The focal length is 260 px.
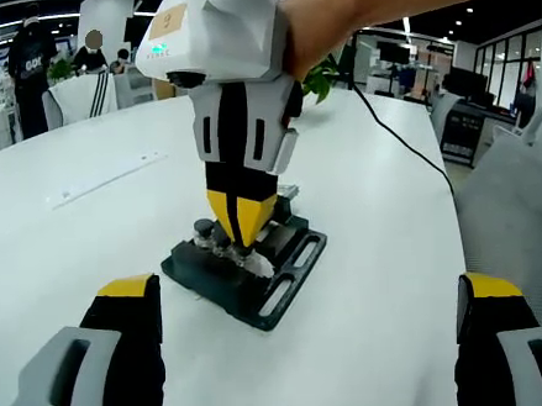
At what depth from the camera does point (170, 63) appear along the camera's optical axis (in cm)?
10.5

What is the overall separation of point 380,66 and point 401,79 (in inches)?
21.85

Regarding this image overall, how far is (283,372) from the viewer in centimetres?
17.6

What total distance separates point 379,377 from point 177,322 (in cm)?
17.7

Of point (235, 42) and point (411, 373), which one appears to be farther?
point (411, 373)

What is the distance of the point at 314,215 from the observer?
0.370 metres

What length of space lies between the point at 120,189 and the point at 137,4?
6.566 m

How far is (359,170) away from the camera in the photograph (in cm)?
50.7

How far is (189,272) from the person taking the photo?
225mm

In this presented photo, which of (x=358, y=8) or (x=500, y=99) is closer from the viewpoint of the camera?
(x=358, y=8)

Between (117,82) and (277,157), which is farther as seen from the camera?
(117,82)

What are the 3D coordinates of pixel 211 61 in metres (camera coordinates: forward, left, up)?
(0.103, 0.028, 0.062)

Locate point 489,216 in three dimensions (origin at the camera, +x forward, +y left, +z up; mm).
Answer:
(289, -319, -33)

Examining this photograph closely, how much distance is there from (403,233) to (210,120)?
290mm

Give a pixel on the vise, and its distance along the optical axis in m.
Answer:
(259, 283), 0.227 m

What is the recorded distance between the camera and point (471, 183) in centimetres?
38.0

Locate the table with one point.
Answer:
(22, 240)

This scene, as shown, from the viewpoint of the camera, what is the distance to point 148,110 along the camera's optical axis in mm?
938

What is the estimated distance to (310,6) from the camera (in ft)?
0.431
